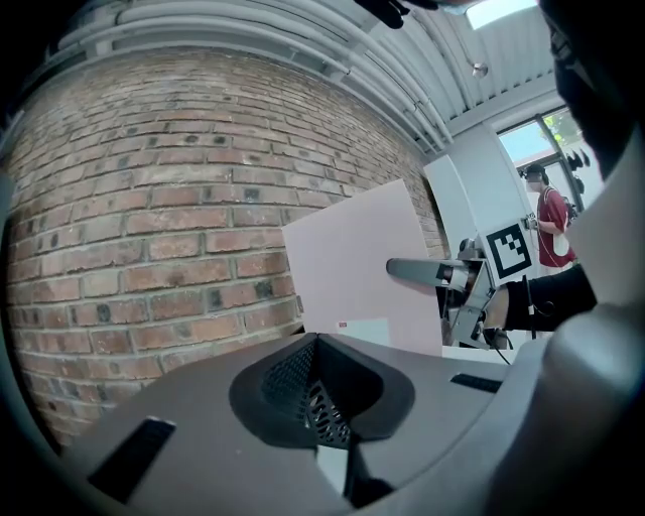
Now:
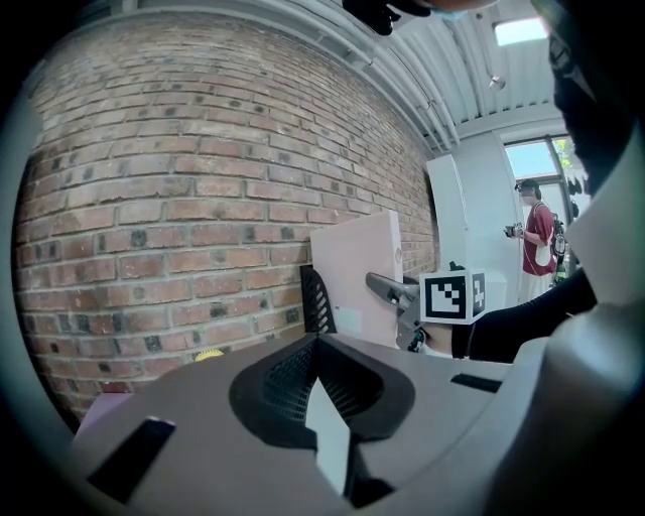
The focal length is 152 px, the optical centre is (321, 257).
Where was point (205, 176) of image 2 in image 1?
[157, 235]
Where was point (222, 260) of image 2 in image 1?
[187, 334]
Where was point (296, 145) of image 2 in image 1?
[267, 175]
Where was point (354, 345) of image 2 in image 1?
on the gripper
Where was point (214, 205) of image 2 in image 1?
[169, 270]
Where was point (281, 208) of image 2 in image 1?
[252, 259]
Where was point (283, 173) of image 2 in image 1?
[252, 214]
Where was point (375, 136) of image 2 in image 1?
[364, 148]
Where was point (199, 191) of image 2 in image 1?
[152, 255]
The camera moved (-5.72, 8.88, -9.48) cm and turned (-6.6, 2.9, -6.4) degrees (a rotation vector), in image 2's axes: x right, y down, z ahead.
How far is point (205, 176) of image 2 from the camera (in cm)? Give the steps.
In image 1: (157, 235)
Lens distortion: too large to triangulate
Depth by eye ≈ 28.9 cm
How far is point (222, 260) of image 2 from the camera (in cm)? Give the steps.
In image 1: (187, 334)
Lens distortion: too large to triangulate
Depth by eye ≈ 31.9 cm
